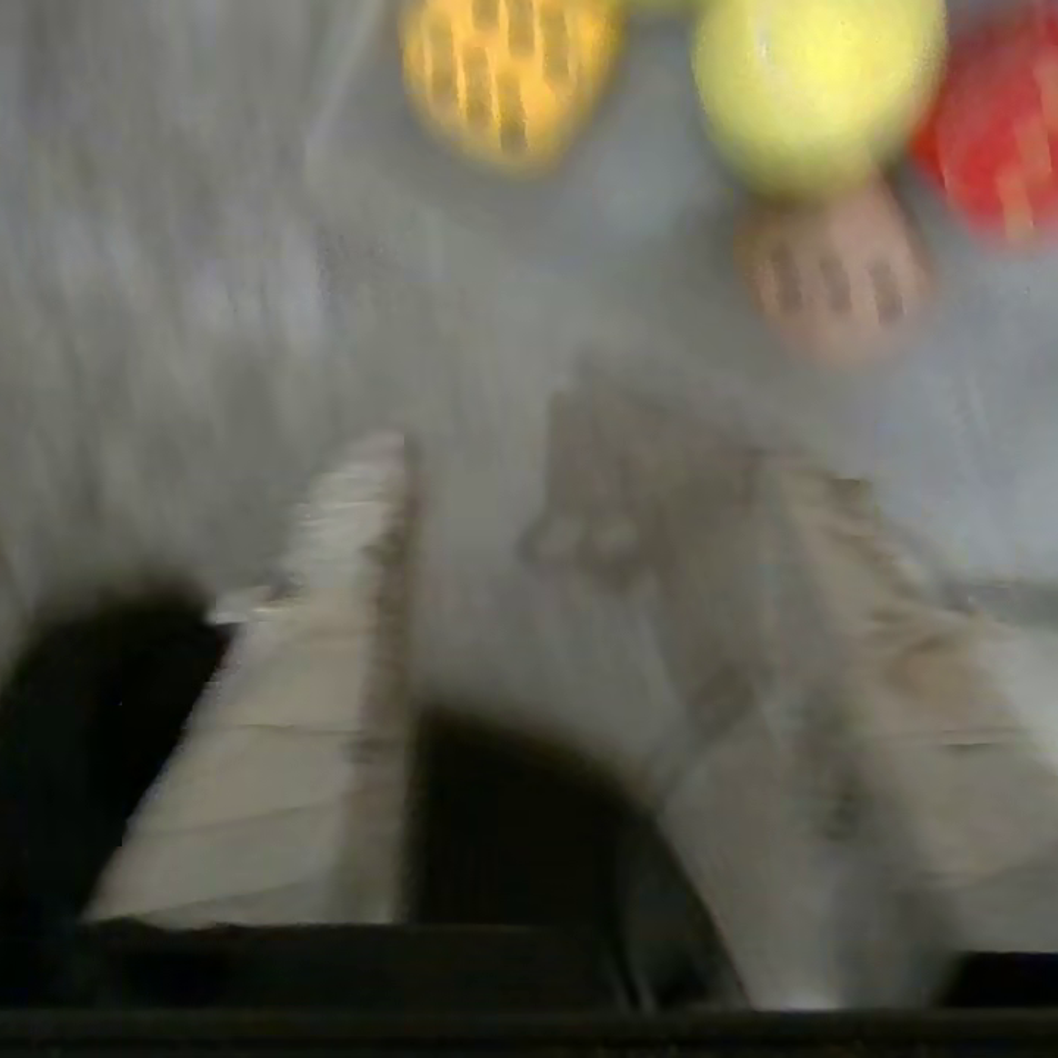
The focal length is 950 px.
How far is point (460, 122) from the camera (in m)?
0.26
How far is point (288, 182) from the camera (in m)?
0.34
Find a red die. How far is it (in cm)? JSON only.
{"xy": [1023, 149], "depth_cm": 24.2}
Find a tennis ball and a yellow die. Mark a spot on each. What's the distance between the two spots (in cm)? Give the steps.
Tennis ball: at (814, 68), depth ~ 22.9 cm
Yellow die: at (507, 60), depth ~ 24.6 cm
Gap in the image plane ~ 7.5 cm
Depth gap = 24.6 - 22.9 = 1.7 cm
Distance = sqrt(gap in the image plane**2 + depth gap**2) = sqrt(7.5**2 + 1.7**2) = 7.7 cm
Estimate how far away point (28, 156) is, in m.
0.34
